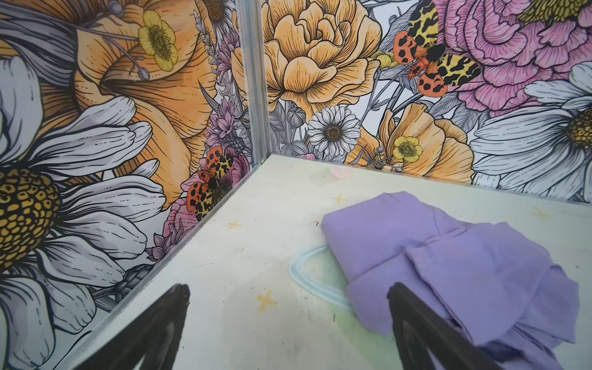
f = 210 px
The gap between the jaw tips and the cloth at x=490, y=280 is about 227 millimeters.
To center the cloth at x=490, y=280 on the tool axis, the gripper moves 197 millimeters right and 85 millimeters down.
